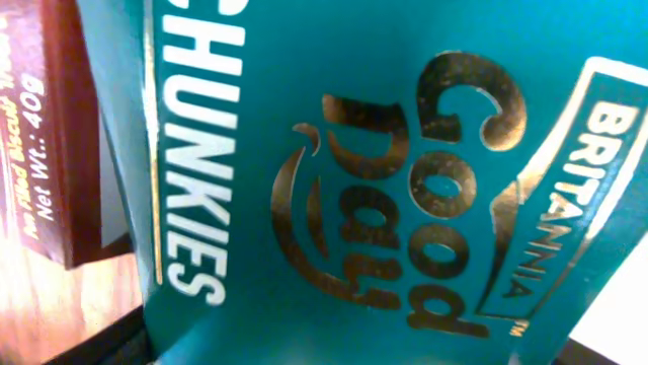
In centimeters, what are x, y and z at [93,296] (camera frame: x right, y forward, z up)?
(-10.0, 14.2, -5.1)

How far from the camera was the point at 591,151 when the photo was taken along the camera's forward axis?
44 mm

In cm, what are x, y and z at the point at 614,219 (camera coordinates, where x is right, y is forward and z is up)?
(4.2, 4.6, -0.5)

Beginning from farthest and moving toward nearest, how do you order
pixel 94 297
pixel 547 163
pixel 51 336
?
pixel 51 336
pixel 94 297
pixel 547 163

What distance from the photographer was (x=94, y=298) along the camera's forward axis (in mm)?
143

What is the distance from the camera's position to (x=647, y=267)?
7.8 centimetres

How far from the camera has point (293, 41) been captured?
4.5 cm

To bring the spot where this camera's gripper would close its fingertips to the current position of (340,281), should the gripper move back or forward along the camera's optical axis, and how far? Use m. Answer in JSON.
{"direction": "back", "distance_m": 0.041}

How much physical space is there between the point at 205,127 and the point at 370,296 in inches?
1.49

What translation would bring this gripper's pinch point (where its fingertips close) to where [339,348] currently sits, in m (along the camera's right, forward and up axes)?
(0.003, -0.038, 0.006)

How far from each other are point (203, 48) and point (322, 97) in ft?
0.061

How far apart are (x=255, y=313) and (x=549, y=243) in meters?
0.049

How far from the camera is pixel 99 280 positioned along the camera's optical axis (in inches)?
5.36

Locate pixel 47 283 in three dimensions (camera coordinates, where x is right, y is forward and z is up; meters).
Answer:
(-0.124, 0.147, -0.046)

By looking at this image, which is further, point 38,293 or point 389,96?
point 38,293

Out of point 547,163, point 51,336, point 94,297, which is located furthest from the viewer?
point 51,336

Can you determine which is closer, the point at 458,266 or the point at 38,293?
the point at 458,266

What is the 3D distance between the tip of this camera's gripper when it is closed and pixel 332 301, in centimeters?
4.2

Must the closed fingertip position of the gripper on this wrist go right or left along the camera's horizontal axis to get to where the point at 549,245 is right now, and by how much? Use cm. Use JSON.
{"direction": "right", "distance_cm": 3.4}

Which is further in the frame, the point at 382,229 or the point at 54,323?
the point at 54,323

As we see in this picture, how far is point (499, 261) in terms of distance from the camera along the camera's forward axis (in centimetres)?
5.0

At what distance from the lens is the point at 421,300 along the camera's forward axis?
53mm

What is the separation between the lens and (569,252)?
48 mm

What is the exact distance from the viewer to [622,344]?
8.8 cm

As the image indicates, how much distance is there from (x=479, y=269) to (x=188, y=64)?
53 mm

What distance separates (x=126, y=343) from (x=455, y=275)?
6.0cm
